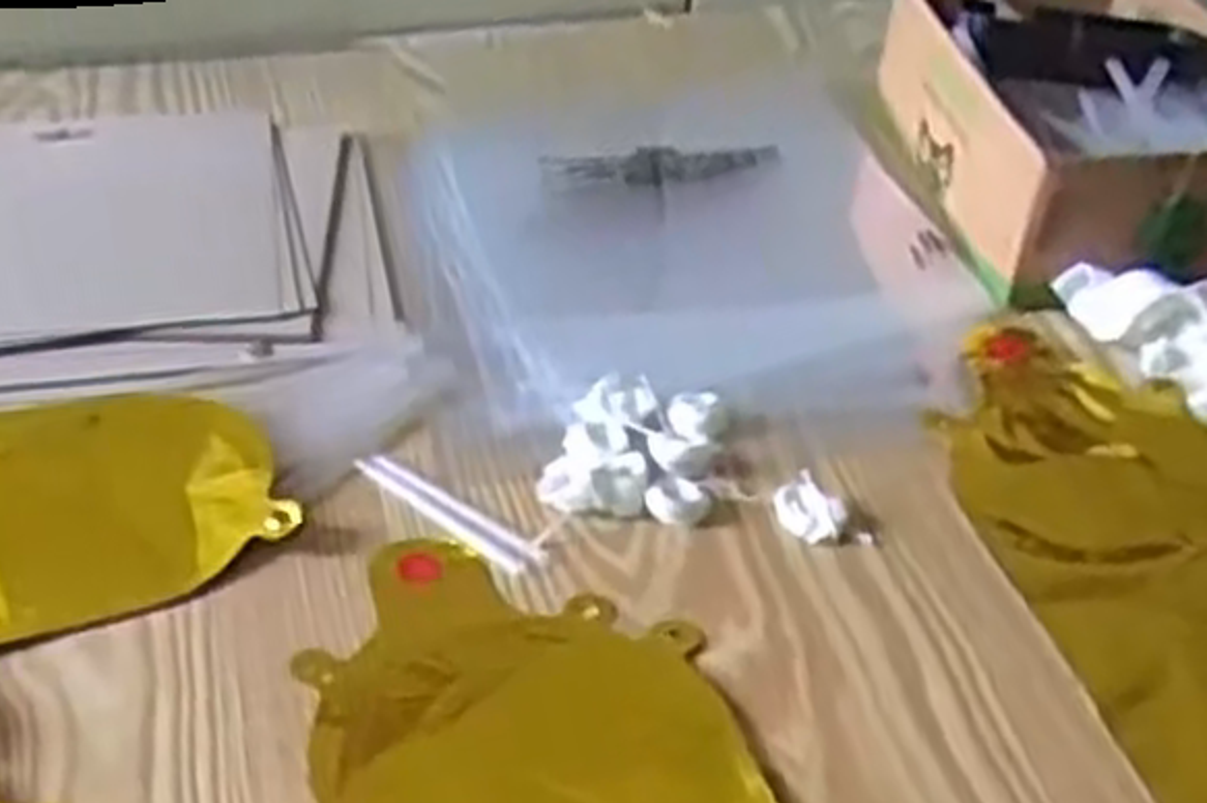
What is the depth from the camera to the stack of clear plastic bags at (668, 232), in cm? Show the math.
Edge pixels: (435, 340), (961, 265)
True span parallel to the image plane ≈ 23.4 cm
Apparent span = √((961 − 435)² + (340 − 265)²) = 531 px
Focal length ≈ 1480 px
Distance = focal length × true span ÷ apparent span = 1480 × 23.4 ÷ 531 = 65.2 cm
